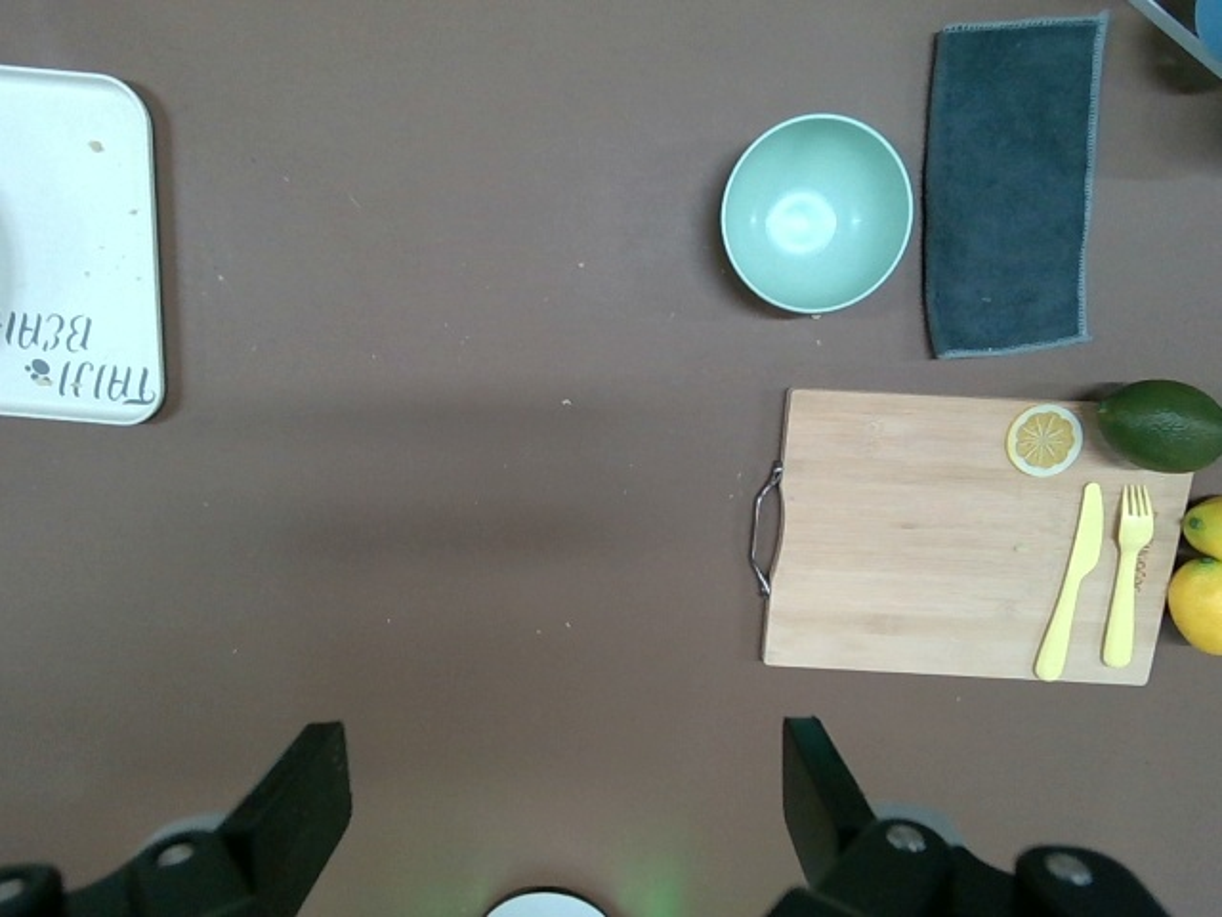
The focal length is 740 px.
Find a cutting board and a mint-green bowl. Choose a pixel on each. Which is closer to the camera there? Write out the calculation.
Cutting board: at (923, 553), depth ≈ 60.8 cm
Mint-green bowl: at (816, 205), depth ≈ 55.3 cm
Depths: 55.3 < 60.8
Answer: mint-green bowl
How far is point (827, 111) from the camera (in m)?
0.548
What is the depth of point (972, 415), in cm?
58.3
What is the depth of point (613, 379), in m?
0.592
